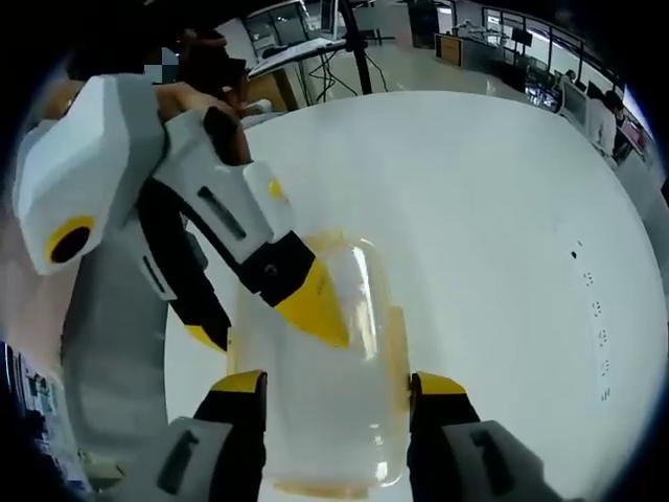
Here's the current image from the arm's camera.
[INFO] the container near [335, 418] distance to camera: 17 centimetres
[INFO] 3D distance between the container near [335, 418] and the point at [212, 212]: 19 centimetres
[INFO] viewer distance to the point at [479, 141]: 28 centimetres
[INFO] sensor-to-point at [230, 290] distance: 25 centimetres
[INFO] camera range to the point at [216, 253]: 28 centimetres
